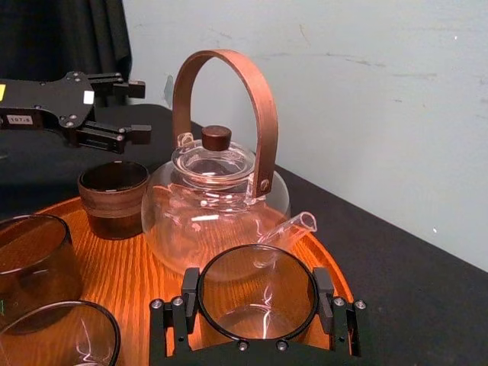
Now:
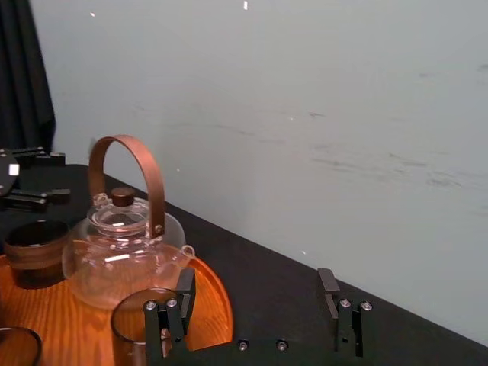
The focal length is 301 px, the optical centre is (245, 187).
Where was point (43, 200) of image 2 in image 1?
[120, 137]
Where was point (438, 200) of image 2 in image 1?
out of view
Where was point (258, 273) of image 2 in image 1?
[373, 251]
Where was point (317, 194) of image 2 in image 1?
[477, 154]
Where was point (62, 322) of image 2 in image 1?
[141, 286]
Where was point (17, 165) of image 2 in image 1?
[92, 93]
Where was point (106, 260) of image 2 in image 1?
[192, 218]
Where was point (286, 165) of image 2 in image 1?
[429, 110]
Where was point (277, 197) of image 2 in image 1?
[406, 154]
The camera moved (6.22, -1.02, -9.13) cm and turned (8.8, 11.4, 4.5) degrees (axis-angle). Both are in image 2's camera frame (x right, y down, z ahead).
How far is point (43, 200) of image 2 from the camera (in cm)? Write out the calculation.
Match in image 1: (120, 137)
Lens distortion: small
With the camera's turn undone = (120, 137) rotated by (-8.8, -11.4, -4.5) degrees = (42, 194)
Disparity in y = 194 − 200 = -6 px, too small to triangulate
Depth ≈ 33.4 cm
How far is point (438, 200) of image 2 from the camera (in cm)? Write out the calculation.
Match in image 1: out of view, so can't triangulate
Depth ≈ 33.5 cm
